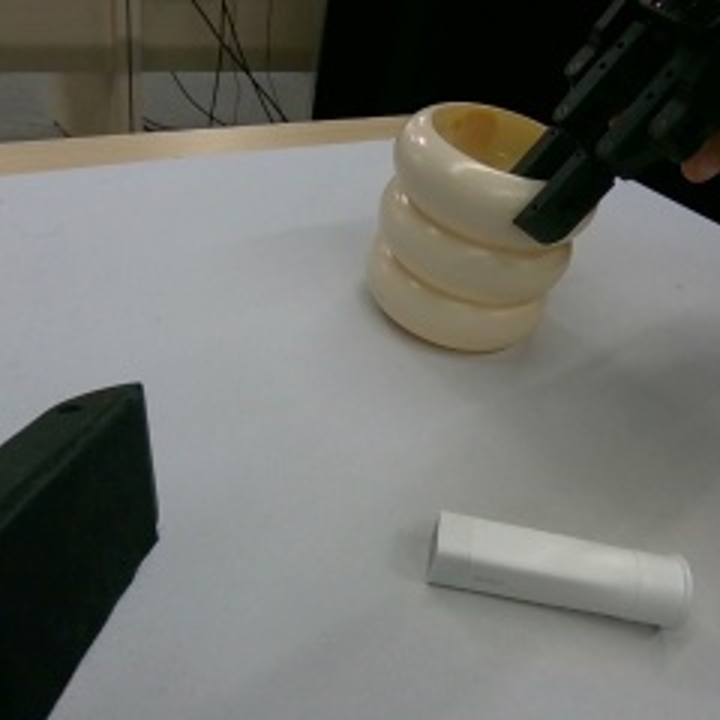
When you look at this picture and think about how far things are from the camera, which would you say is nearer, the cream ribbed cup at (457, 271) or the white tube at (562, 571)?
white tube
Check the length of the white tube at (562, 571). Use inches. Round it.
4
